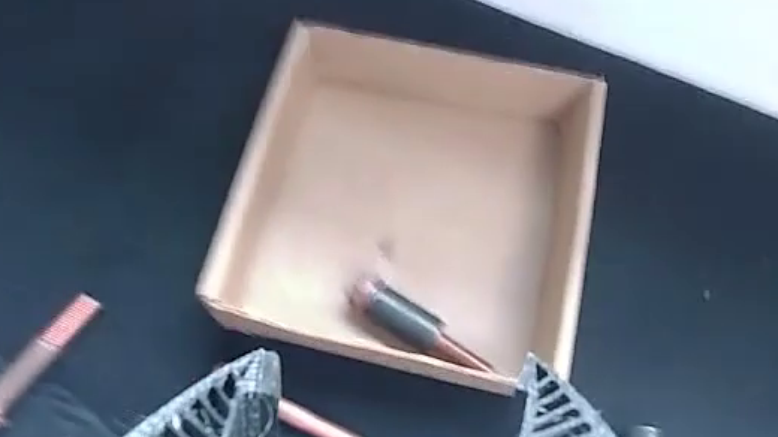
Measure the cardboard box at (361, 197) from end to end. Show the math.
Actual size ≈ 16.0 cm
Edge pixels: (237, 173), (587, 243)
Size in pixels = √((587 - 237)² + (243 - 173)²) = 357 px
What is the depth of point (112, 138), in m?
0.40
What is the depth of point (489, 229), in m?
0.35
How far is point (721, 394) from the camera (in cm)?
31.4
